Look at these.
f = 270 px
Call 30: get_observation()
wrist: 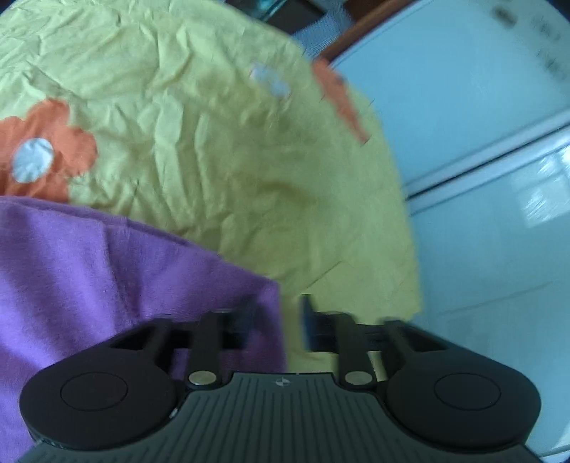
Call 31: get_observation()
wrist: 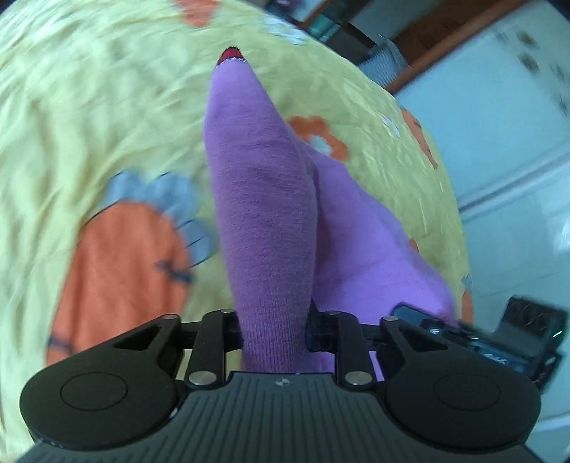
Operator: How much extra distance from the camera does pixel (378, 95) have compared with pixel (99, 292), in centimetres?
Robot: About 37.8 centimetres
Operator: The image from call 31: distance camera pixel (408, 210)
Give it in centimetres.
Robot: About 40.5 centimetres
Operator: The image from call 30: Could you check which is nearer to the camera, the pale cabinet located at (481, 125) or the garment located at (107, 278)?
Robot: The garment
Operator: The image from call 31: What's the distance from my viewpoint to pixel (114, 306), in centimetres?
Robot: About 15.0 centimetres
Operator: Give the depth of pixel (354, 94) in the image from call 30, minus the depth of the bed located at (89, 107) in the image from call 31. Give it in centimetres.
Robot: 27.9 centimetres
